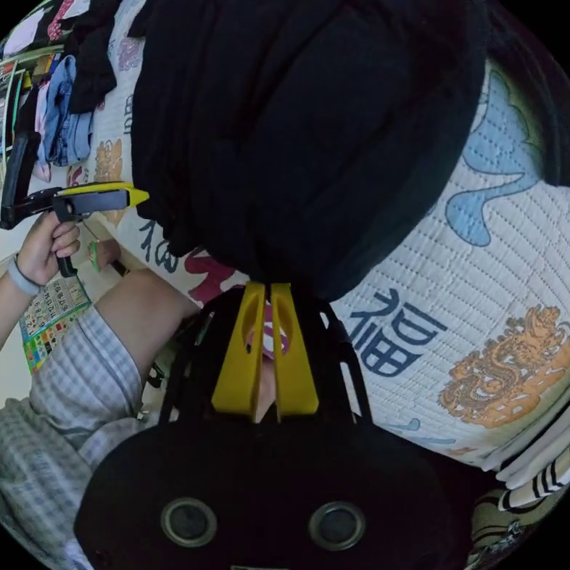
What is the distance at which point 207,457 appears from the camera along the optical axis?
39 millimetres

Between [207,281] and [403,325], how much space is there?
23.0cm

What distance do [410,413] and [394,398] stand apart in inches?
1.64

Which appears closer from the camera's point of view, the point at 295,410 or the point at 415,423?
the point at 295,410

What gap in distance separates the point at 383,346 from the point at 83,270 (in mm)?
2486

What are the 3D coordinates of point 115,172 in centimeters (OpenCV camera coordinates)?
(-31.9, -22.0, 27.1)

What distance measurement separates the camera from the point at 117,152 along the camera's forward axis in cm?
24.7

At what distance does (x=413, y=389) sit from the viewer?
19.1 cm

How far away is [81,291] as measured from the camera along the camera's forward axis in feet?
4.267

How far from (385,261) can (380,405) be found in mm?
189

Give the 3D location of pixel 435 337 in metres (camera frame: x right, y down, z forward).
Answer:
(0.141, 0.047, 0.159)

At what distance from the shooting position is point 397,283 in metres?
0.156

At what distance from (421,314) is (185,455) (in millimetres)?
188

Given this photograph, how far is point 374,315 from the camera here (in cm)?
17.7

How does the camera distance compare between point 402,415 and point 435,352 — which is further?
point 402,415

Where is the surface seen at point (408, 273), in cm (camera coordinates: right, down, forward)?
(10.0, -1.0, 14.9)

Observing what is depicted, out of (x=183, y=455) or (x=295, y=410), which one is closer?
(x=183, y=455)

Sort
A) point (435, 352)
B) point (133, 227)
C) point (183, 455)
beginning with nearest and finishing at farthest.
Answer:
point (183, 455)
point (435, 352)
point (133, 227)

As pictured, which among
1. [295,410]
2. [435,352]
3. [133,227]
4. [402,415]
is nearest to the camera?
[295,410]

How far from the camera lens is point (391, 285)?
15.9 cm

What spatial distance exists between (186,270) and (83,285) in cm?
207.8

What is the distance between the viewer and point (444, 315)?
147mm

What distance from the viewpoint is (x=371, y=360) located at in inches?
7.83
